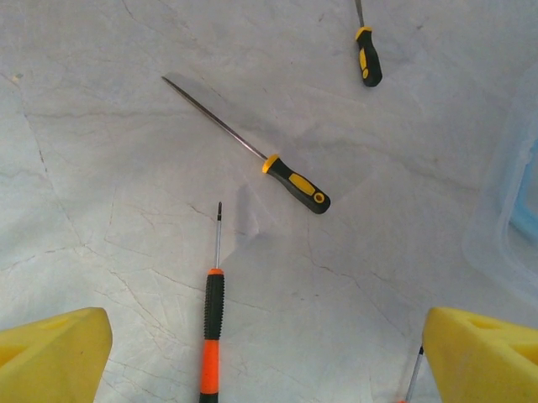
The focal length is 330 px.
What's the forward offset of the orange-handled screwdriver near 210,336 from the fingertips along the tool axis, in m? Just the number.
Answer: 0.087
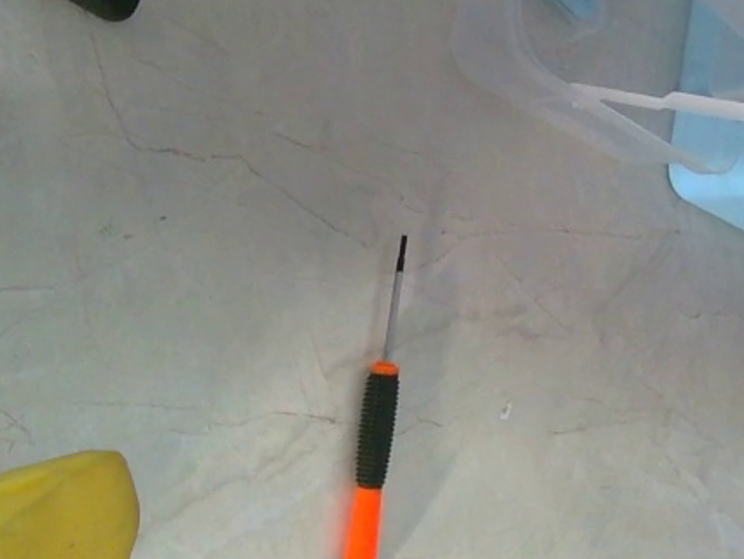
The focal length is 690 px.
What's the forward offset of the orange-and-black screwdriver near 365,483 from the fingertips along the tool axis, in m? Just the number.
Answer: 0.120
